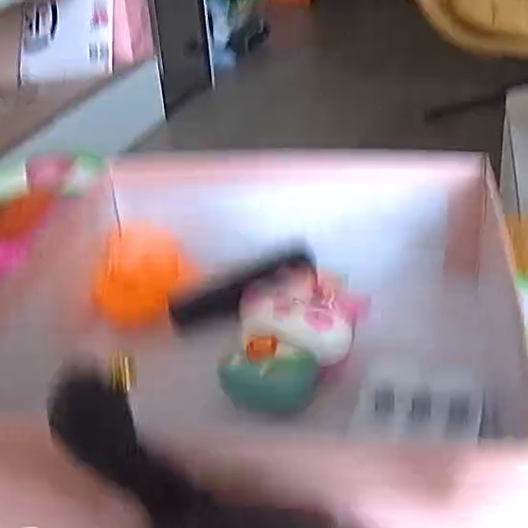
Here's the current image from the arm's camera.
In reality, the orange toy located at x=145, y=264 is 0.05 meters wide.
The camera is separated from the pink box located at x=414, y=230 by 0.34 meters.
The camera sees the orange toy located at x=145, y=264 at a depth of 0.34 meters.
